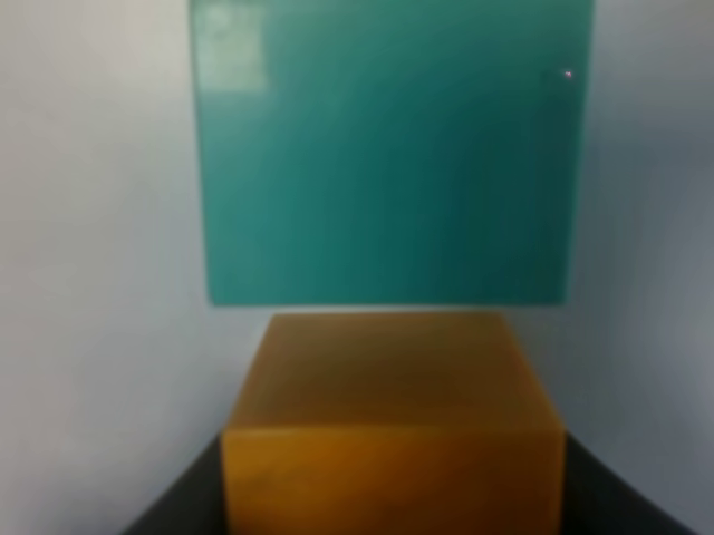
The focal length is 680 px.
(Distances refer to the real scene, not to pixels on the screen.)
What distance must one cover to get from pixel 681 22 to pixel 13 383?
14.2 centimetres

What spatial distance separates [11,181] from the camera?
125 mm

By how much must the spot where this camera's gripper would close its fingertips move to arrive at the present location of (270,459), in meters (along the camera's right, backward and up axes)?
(-0.014, 0.032, 0.005)

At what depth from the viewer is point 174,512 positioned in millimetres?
101

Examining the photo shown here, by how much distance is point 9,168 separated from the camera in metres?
0.12

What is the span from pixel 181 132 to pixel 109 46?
18 mm

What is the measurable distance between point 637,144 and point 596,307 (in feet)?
0.11

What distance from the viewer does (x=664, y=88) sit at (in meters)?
0.12

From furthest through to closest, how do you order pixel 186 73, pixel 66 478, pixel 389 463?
pixel 66 478
pixel 186 73
pixel 389 463

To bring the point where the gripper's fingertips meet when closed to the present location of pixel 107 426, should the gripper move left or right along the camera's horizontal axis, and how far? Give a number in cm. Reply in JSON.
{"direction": "left", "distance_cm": 5.4}

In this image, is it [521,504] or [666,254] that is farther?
[666,254]

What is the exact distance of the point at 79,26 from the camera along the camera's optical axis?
0.387 feet

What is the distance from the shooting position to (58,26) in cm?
11.8

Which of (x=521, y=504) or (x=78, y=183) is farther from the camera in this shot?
(x=78, y=183)

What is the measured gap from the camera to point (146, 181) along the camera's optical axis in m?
0.13

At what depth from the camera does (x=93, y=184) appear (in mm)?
126

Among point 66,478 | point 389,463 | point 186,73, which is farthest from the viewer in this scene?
point 66,478

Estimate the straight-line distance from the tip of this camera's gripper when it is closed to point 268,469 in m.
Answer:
0.04

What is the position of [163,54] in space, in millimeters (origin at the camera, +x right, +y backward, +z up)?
(-34, -120, 38)

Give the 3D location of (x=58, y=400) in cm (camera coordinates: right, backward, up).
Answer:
(-6.0, -13.7, -2.6)

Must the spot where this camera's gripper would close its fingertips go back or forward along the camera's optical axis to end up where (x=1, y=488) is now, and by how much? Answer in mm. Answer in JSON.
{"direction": "forward", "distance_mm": 22}

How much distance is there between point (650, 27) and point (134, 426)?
12.4 cm

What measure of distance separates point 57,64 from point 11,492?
0.287 feet

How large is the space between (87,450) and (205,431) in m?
0.02

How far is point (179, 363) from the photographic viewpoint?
0.14 m

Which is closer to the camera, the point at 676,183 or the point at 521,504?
the point at 521,504

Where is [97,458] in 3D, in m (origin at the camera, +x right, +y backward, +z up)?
(-0.054, -0.141, -0.039)
